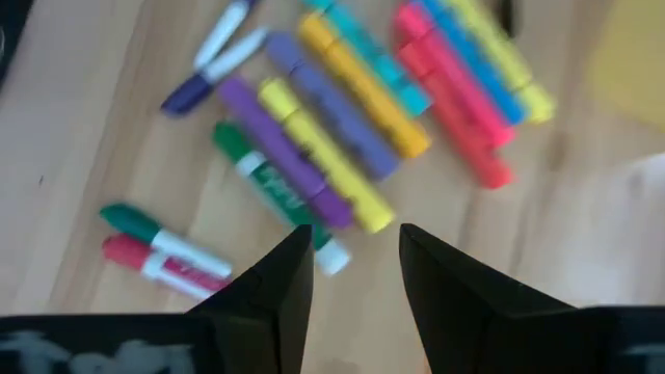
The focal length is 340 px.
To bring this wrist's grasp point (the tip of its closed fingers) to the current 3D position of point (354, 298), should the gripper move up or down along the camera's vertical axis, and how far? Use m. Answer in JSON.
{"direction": "down", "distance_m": 0.057}

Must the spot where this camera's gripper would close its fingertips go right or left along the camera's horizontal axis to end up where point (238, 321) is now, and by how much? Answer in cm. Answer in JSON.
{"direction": "left", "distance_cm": 2.1}

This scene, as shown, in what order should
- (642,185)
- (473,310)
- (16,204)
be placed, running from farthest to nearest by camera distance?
(642,185)
(16,204)
(473,310)

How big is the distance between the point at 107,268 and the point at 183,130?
0.100 metres

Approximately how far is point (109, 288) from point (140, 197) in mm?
59

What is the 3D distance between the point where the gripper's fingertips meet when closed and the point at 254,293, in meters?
0.052

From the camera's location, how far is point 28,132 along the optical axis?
0.700 ft

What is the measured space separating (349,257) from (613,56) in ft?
0.820

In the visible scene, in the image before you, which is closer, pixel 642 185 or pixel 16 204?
pixel 16 204

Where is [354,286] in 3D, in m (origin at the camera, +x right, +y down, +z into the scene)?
(0.016, 0.067, 0.228)

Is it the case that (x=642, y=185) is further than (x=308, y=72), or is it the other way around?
(x=642, y=185)

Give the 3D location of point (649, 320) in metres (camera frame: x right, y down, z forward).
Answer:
(0.034, 0.015, 0.036)

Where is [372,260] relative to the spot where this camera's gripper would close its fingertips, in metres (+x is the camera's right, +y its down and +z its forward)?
(0.018, 0.032, 0.121)

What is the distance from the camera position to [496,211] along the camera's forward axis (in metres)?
0.243

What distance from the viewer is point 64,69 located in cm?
21.9

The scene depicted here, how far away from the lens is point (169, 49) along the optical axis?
22.7 cm

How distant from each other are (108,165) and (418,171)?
0.206 m

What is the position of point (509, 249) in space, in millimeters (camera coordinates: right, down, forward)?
(128, 46, 242)

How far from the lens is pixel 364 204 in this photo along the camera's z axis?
0.714ft

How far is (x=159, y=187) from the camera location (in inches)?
8.67

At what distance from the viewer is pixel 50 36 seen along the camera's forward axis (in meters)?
0.220

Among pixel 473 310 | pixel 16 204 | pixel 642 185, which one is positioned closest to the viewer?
pixel 473 310

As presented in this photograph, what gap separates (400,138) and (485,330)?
0.172 metres

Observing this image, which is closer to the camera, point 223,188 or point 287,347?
point 287,347

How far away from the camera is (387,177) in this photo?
0.223 meters

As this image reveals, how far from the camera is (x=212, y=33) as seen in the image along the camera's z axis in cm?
22.2

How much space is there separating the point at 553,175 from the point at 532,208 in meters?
0.030
